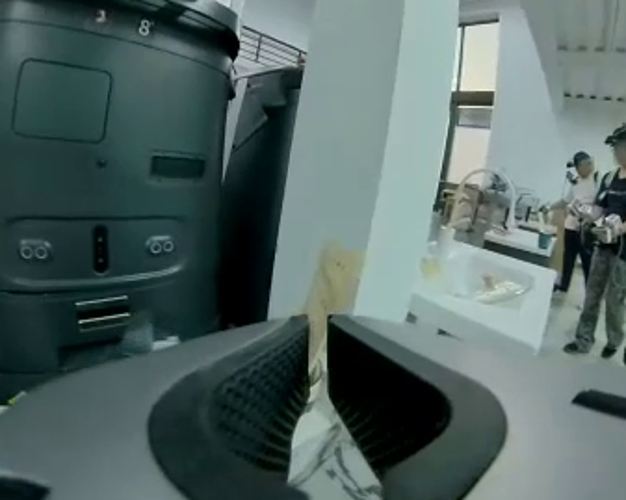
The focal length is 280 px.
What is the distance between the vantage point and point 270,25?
192.63 inches

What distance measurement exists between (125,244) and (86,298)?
0.133 meters

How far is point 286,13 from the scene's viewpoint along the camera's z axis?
4.870 m

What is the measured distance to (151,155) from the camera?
459mm

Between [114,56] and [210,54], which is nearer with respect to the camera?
[114,56]

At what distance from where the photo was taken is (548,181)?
3.957 m

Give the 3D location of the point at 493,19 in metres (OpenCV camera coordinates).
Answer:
(3.732, -4.390, 3.793)

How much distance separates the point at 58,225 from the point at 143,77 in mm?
306

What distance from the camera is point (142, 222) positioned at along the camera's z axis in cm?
49.4

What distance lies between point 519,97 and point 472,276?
204.34 inches

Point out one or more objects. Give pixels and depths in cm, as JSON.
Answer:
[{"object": "large black machine", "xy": [99, 158], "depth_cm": 39.8}]

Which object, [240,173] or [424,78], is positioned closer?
[424,78]

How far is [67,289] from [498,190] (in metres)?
5.467

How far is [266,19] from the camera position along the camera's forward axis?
188.02 inches

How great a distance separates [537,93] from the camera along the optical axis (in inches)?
144.58

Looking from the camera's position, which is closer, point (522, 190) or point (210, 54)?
point (210, 54)

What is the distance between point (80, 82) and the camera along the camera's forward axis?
326 mm

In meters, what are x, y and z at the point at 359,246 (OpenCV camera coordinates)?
(0.075, -0.005, 0.457)
